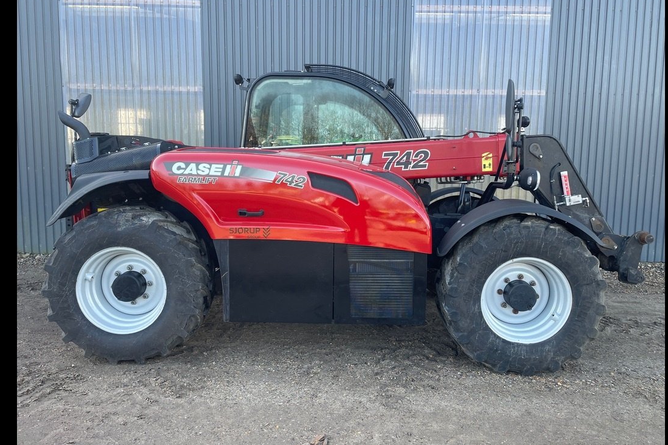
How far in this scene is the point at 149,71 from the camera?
6.52m

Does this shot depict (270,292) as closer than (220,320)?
Yes

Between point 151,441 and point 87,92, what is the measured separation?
589 cm

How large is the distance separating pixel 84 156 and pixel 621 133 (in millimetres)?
7046

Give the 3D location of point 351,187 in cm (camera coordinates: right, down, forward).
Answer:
(12, -24, 299)

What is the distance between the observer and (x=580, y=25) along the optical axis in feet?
20.8

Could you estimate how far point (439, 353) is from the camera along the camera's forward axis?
3505 mm

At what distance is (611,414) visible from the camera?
2.69 m

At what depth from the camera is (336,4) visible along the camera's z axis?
6.35 meters

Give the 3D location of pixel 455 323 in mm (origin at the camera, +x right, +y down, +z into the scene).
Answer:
(859, 710, 3092)

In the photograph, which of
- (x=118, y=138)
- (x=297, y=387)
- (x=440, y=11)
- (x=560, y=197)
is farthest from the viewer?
(x=440, y=11)

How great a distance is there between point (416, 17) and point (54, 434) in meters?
6.33

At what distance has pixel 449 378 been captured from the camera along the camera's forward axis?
3101mm

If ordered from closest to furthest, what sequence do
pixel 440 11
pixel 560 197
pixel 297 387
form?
pixel 297 387
pixel 560 197
pixel 440 11

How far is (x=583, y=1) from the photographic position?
6.29 meters

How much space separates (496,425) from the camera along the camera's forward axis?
2566 millimetres

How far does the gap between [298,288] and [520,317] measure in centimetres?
165

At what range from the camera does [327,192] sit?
2.99 metres

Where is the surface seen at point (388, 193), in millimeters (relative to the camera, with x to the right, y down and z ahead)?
(377, -200, 2993)

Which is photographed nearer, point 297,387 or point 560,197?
point 297,387

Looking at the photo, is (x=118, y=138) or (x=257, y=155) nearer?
(x=257, y=155)

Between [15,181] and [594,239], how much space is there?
405cm

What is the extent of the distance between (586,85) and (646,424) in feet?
17.7
